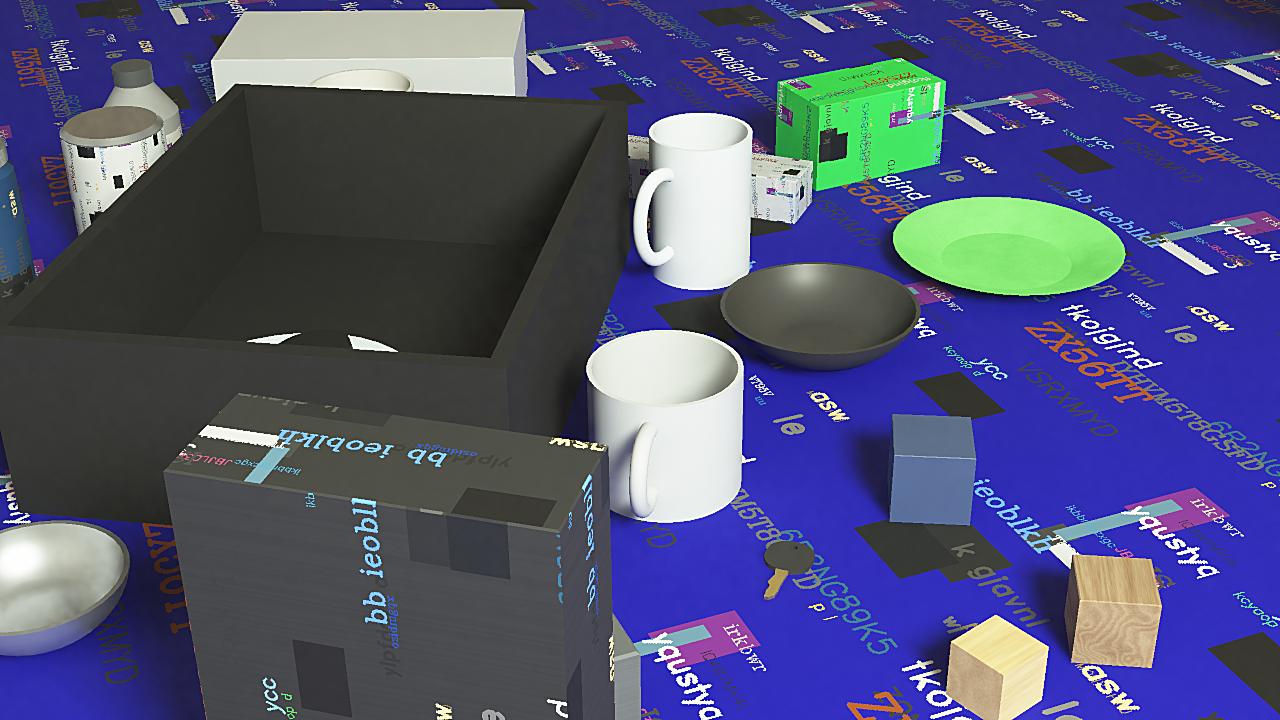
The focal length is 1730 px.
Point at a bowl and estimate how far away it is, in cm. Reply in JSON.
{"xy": [820, 314], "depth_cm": 121.1}
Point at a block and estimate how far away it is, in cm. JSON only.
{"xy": [996, 670], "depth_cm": 83.0}
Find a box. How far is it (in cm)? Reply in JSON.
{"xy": [861, 121], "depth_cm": 140.0}
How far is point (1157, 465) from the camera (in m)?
1.047
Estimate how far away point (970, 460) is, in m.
0.972
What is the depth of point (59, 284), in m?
1.025
